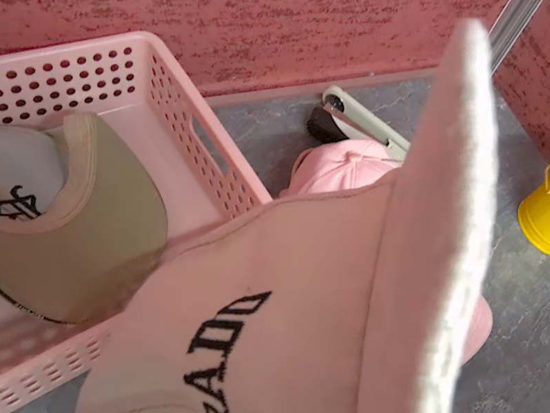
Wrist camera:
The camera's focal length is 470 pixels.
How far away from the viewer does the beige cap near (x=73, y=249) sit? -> 43 centimeters
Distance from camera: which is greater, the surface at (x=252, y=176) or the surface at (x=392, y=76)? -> the surface at (x=392, y=76)
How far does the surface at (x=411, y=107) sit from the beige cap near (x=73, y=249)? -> 48 centimeters
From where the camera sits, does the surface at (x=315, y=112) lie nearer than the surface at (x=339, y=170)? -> no
